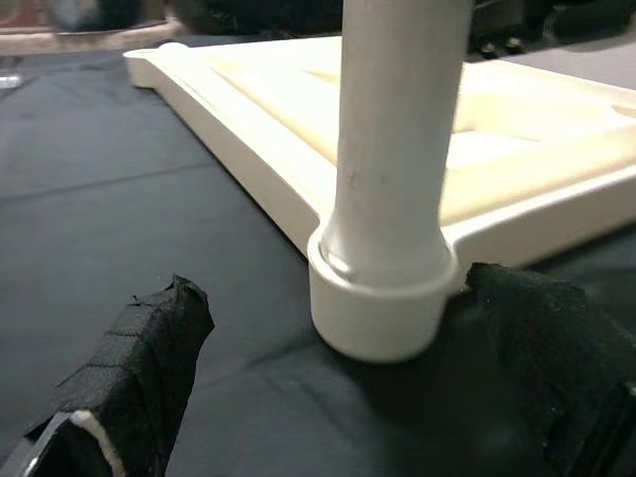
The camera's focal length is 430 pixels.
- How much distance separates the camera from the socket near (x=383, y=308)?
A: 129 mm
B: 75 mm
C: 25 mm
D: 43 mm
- A
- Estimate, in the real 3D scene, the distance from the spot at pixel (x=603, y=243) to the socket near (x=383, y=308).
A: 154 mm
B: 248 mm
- A
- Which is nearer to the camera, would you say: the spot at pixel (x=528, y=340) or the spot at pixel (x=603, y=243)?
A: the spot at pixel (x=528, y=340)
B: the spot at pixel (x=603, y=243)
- A
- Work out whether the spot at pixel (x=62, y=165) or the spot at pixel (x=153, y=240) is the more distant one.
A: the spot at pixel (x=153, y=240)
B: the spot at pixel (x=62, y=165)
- B
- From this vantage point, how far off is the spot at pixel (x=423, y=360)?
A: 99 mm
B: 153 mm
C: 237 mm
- B
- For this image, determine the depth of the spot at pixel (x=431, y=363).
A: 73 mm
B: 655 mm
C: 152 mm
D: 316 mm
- C
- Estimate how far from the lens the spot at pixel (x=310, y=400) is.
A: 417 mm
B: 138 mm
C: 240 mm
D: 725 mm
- B
